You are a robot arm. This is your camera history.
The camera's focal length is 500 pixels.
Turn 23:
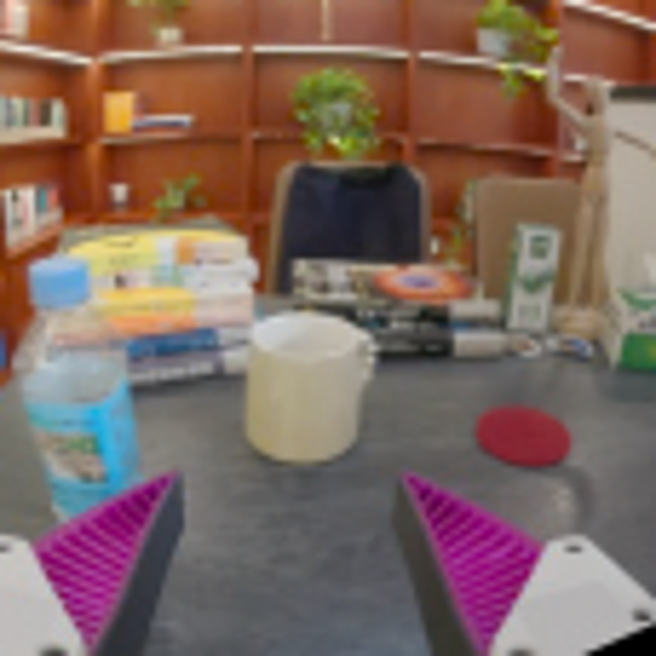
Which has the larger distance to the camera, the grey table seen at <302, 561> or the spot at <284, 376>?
the spot at <284, 376>

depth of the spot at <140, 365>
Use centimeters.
43.9cm

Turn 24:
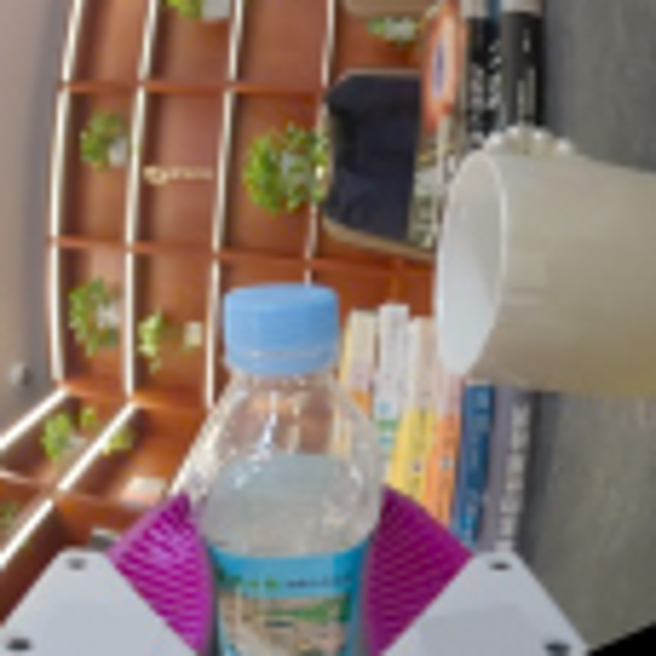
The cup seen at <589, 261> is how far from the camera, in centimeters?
13.0cm

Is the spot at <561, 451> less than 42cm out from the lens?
yes

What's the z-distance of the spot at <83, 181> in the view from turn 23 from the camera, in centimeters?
243.0cm

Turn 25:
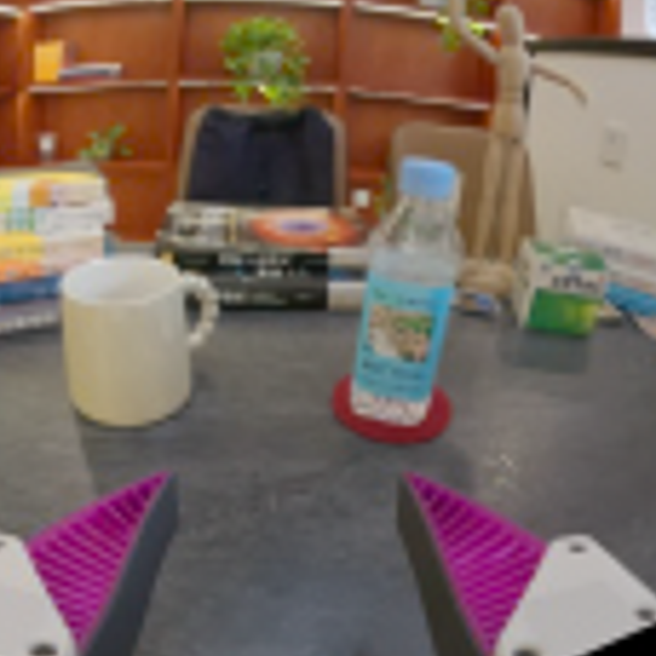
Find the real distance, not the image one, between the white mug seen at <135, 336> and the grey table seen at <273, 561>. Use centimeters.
14.9cm

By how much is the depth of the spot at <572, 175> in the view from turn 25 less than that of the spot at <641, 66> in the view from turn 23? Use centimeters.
113.4cm

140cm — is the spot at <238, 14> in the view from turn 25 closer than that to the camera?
no

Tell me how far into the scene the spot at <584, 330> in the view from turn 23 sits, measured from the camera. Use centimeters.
58.7cm

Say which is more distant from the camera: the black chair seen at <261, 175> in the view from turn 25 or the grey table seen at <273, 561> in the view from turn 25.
the black chair

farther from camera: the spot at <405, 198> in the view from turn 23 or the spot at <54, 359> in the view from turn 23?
the spot at <405, 198> in the view from turn 23

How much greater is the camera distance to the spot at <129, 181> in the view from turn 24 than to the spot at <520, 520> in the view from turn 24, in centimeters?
196.5cm

